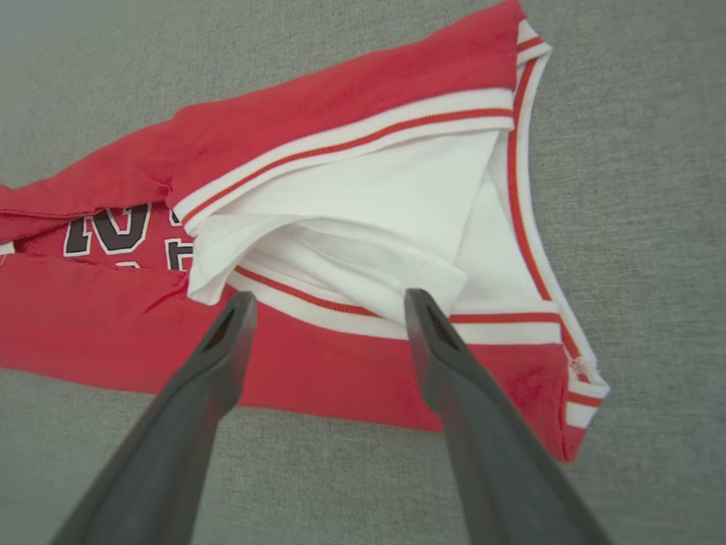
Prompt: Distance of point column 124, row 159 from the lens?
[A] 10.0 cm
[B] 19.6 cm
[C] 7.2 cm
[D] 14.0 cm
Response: B

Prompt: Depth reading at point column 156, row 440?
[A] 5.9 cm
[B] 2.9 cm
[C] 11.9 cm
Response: A

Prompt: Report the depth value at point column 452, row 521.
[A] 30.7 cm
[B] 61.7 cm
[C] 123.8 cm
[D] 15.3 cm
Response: D

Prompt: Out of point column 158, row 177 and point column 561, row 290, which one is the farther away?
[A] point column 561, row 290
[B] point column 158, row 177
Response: B

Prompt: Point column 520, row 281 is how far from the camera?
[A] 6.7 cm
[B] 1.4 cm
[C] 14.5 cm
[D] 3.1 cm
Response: C

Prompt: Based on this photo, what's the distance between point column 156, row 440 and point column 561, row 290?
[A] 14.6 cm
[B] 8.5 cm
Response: A

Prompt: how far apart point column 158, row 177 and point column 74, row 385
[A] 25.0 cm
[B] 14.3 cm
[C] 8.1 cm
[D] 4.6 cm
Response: B

